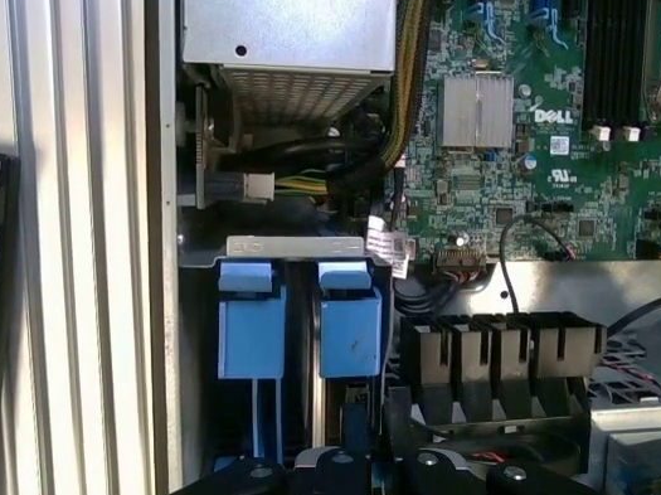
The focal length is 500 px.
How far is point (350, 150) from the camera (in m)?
0.22
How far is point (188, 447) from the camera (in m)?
0.16
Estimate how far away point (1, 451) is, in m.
0.30
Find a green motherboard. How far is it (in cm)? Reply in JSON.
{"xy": [616, 195], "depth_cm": 32.0}
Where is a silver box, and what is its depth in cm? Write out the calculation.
Location: (291, 0)
Opposite edges: (184, 21), (394, 21)
Span in pixels = 394 - 184 = 210 px
True span ≈ 6.1 cm
Distance = focal length · true span / span in pixels = 500 · 6.1 / 210 = 14.5 cm
